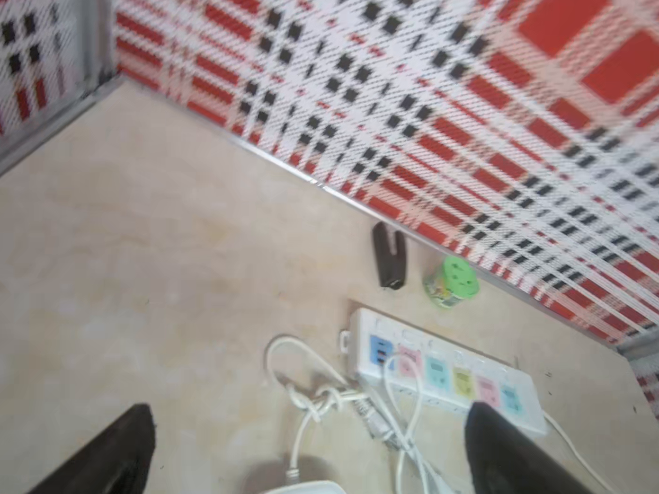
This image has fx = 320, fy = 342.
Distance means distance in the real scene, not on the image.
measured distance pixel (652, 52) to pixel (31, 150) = 736 millimetres.
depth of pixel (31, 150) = 331 millimetres.
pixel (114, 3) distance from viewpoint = 416 millimetres.
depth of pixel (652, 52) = 409 millimetres.
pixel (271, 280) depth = 402 millimetres.
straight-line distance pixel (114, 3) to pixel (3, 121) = 206 millimetres.
